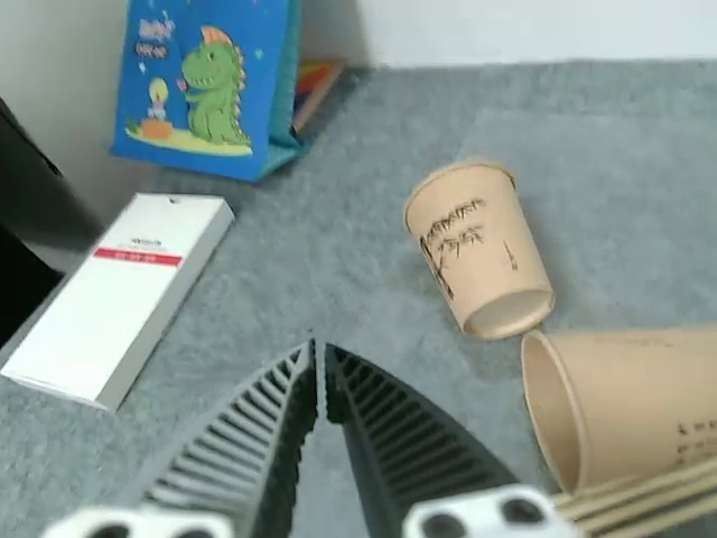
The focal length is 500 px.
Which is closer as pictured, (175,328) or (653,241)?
(653,241)

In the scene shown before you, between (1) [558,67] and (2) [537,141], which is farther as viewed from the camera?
(1) [558,67]

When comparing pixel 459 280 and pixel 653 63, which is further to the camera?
pixel 653 63

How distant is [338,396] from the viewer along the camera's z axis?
11.5cm

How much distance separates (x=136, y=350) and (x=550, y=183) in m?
0.32

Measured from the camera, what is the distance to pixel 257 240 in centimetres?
41.2

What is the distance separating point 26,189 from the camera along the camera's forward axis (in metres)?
1.00

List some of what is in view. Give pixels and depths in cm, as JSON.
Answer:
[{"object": "white box", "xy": [112, 291], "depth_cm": 38.5}, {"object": "blue dinosaur bag", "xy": [213, 79], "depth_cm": 44.6}]

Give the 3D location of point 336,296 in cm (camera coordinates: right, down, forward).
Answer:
(-1.4, 1.8, 35.2)

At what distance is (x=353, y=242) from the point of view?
38.1cm

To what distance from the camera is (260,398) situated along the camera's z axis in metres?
0.10

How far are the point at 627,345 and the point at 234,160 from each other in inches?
13.29

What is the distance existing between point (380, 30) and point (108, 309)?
36.3 cm

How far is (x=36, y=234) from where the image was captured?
3.614ft

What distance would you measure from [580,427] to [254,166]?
0.33 metres

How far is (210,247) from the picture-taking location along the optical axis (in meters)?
0.41

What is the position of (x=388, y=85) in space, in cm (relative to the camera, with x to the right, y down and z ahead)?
(3.1, -18.4, 50.5)

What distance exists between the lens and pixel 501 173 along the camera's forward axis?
11.83 inches
